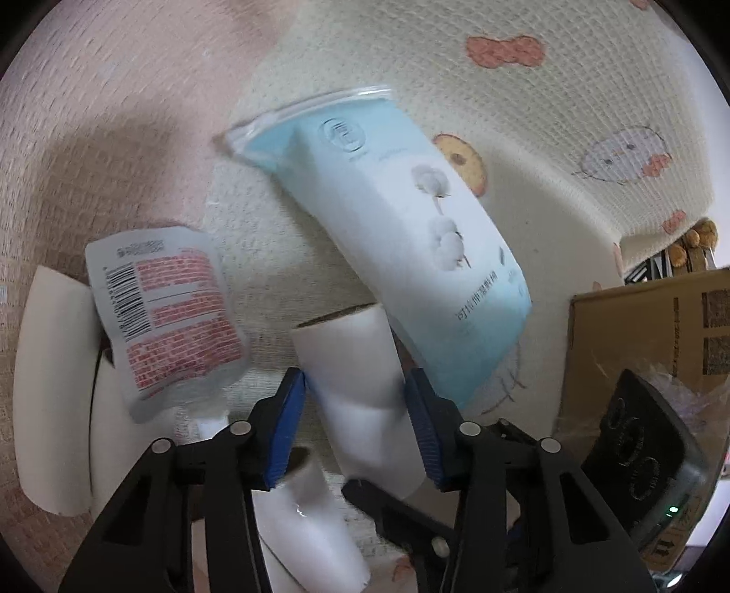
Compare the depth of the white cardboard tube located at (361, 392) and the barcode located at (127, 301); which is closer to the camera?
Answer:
The barcode, by the look of it.
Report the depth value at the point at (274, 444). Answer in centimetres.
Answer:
It's roughly 7.1 centimetres from the lens.
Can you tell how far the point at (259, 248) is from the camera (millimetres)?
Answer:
Somewhere near 124 millimetres.
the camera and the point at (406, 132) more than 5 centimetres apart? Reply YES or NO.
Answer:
YES
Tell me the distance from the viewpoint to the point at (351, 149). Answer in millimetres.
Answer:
Estimated at 100 millimetres.
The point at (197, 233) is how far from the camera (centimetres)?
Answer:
It's roughly 11.3 centimetres from the lens.
